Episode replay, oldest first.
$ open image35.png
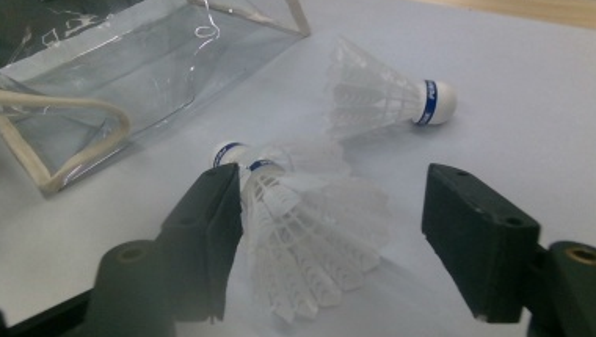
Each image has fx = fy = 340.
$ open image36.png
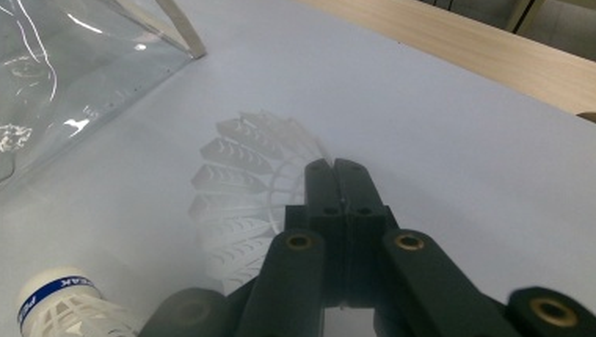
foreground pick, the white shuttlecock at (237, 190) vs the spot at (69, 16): the white shuttlecock at (237, 190)
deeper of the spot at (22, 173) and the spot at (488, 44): the spot at (488, 44)
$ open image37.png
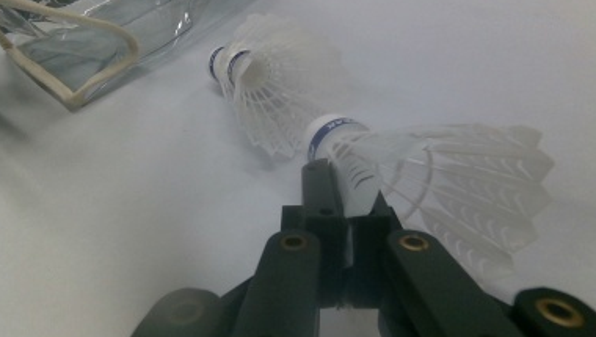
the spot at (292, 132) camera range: 191 millimetres
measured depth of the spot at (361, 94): 206 millimetres
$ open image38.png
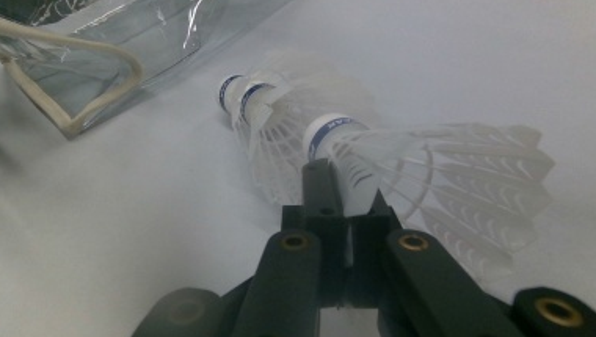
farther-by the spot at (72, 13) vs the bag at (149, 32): 81 millimetres
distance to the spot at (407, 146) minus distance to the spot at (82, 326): -32 millimetres
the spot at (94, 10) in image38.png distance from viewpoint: 416 millimetres
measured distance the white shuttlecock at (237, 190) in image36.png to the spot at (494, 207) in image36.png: 134 millimetres
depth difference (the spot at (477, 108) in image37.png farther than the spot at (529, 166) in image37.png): 50 millimetres
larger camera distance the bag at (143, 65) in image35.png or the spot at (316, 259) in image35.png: the bag at (143, 65) in image35.png
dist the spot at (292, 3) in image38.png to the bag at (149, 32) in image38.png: 145 millimetres
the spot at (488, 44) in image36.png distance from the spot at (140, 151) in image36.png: 284 millimetres
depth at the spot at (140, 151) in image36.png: 196 millimetres
